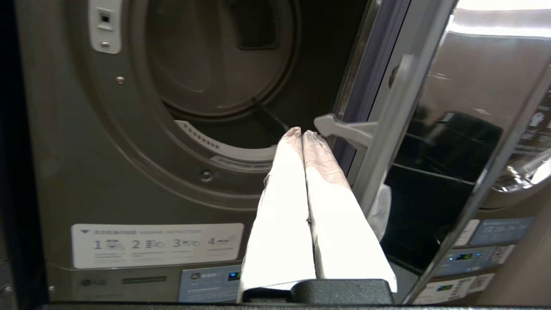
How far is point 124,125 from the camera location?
379 mm

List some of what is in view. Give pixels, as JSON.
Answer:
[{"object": "dryer door", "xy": [451, 142]}, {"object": "dryer drum", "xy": [219, 55]}]

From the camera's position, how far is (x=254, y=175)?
508 millimetres

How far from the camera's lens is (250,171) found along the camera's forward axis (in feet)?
1.650

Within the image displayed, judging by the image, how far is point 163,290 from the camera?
0.518 m
